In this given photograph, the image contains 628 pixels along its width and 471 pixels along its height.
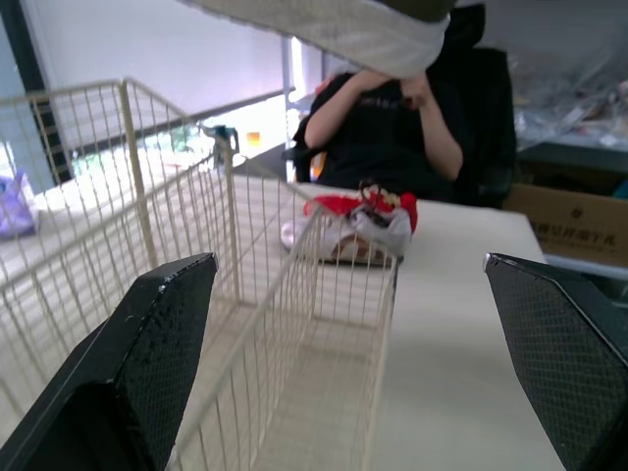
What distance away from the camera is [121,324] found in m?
0.06

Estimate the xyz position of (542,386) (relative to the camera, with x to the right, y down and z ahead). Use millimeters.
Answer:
(45, 31, 76)

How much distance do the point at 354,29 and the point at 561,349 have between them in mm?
213

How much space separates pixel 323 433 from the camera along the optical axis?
276 millimetres

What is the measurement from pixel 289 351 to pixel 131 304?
0.27m

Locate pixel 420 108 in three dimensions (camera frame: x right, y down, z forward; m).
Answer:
(0.291, -0.345, 1.070)

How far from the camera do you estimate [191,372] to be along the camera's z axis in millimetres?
82

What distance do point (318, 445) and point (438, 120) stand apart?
3.238 ft

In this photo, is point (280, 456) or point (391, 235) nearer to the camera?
point (280, 456)

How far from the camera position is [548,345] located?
0.07 metres

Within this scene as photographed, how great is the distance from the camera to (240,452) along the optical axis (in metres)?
0.26

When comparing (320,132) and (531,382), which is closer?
(531,382)

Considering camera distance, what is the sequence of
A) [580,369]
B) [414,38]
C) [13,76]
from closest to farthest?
[580,369], [414,38], [13,76]

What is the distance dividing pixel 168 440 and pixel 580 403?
73mm

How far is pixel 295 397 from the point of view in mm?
300

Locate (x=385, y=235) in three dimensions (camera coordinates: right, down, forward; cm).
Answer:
(7.9, 0.3, 44.2)

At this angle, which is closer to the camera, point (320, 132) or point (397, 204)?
point (397, 204)

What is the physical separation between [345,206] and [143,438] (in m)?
0.44

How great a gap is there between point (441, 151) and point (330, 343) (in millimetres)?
879

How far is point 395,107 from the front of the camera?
112.9 cm

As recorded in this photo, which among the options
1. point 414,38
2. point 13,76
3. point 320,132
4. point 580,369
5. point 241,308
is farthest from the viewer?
point 320,132

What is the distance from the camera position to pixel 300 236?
260 millimetres

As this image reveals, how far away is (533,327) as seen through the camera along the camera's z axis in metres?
0.08
